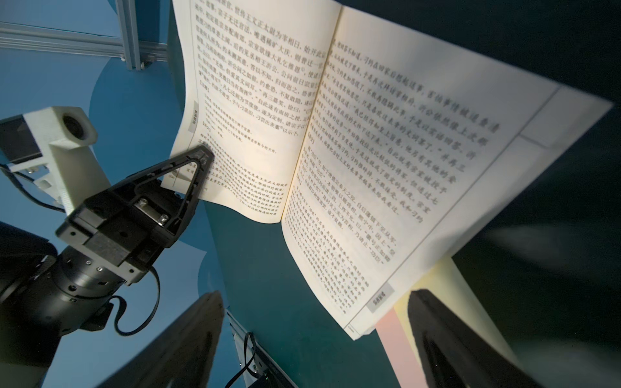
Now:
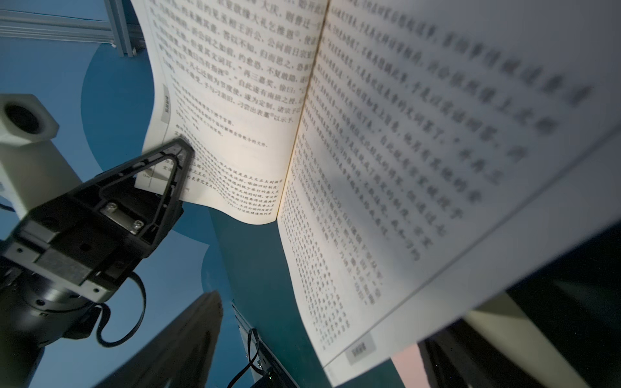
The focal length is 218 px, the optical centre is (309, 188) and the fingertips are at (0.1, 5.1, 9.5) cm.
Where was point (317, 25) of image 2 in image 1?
[319, 65]
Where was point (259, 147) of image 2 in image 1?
[270, 153]
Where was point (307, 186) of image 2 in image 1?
[315, 188]
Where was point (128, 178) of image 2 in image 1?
[157, 179]
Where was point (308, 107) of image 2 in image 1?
[313, 125]
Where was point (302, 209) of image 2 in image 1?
[310, 207]
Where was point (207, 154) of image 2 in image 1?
[226, 157]
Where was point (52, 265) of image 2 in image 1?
[98, 248]
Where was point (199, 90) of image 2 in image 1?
[227, 105]
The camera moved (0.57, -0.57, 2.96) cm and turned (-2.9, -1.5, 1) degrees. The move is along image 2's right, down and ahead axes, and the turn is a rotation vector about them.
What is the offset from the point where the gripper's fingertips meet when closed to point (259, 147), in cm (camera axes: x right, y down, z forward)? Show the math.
Match in image 1: (270, 153)
Lens distortion: small
Corrected for the turn = (270, 153) rotated by (2.9, 1.5, -1) degrees = (275, 142)
Shift in x = 275 − 259 = 16 px
Pixels from centre = 275 − 309 = -34 px
Depth = (focal length × move right − pixels from centre × move ahead) / shift = (218 × 0.57 − (-34) × 2.96) / 16 = (124.26 − (-100.64)) / 16 = 224.9 / 16 = 14.1 cm
Right of the camera ≈ -3.2 cm
Down from the camera ≈ -2.5 cm
Offset = (right, down, depth) − fingertips = (-3.2, -2.5, 14.1) − (0.1, 5.1, 9.5) = (-3.3, -7.6, 4.6) cm
Is that point where the fingertips would close? no
